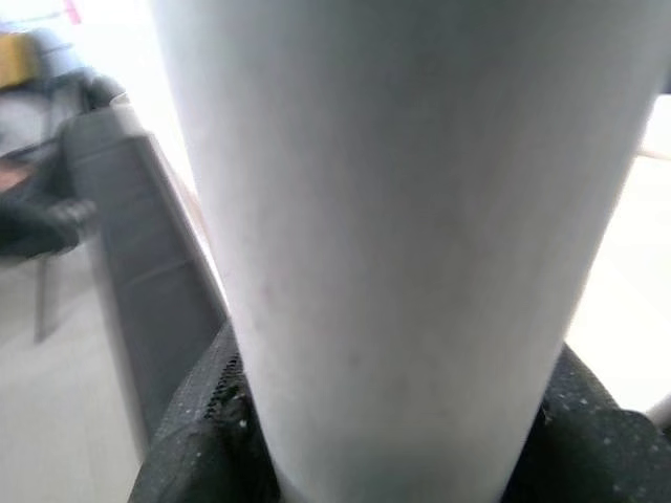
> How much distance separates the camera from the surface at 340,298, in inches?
Approximately 2in
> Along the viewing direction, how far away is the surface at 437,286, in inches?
Approximately 2in
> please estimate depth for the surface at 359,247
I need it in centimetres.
Approximately 4cm
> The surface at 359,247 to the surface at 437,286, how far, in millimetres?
Approximately 10mm
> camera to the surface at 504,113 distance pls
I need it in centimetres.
Approximately 4cm
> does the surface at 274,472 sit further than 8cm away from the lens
No
